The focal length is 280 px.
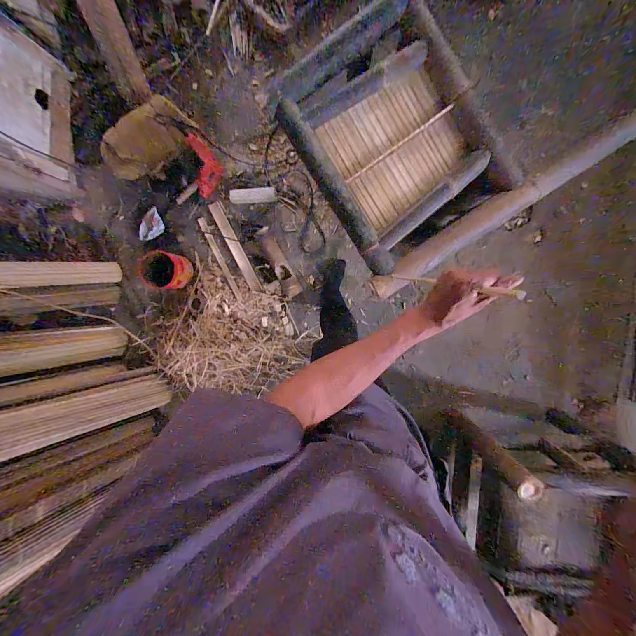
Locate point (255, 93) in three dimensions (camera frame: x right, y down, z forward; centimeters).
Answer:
(-24.4, -87.2, 109.1)

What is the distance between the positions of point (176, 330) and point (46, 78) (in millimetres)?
897

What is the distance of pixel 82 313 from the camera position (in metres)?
1.330

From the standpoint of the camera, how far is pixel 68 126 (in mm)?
1001

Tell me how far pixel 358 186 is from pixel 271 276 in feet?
1.913

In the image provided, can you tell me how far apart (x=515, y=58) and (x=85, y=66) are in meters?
1.312

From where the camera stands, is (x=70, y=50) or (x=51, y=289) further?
(x=51, y=289)

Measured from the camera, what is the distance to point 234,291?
120.4 centimetres

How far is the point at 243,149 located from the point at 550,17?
95.2cm

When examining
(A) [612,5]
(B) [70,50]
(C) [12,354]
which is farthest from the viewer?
(C) [12,354]

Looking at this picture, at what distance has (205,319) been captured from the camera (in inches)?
46.65

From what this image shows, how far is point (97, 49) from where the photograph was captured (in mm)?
943

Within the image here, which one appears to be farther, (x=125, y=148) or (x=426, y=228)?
(x=125, y=148)

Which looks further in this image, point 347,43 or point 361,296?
point 361,296

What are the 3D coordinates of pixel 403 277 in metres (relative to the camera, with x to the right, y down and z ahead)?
(0.222, -0.105, 0.734)

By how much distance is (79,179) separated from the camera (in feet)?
3.410

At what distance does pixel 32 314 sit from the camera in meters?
1.170

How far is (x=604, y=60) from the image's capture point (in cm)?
58.8

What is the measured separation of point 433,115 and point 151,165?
3.294 ft

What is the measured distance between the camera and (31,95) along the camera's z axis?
2.868 feet

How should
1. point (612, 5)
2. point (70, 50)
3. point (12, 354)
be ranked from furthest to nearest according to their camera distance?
1. point (12, 354)
2. point (70, 50)
3. point (612, 5)

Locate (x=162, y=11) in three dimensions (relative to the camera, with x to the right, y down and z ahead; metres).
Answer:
(-0.521, -1.031, 0.944)

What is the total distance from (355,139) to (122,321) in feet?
3.847
